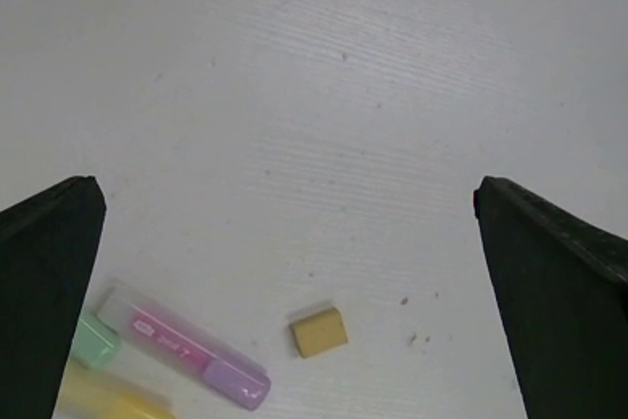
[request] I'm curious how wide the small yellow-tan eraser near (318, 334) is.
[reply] 3 centimetres
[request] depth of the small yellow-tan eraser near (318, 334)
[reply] 41 centimetres
